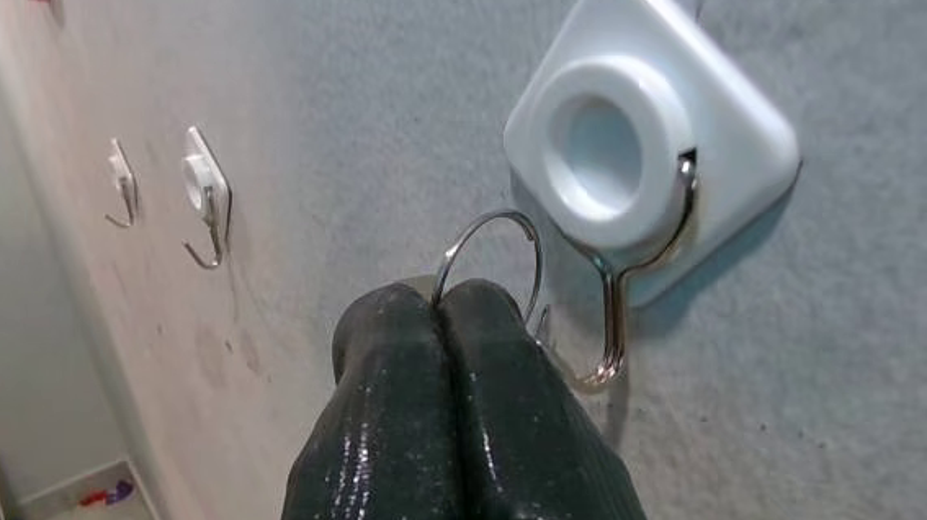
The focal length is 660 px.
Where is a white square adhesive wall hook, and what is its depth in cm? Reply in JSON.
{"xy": [651, 144], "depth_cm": 9.1}
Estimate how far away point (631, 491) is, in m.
0.065
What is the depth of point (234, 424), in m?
0.434
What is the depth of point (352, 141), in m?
0.180
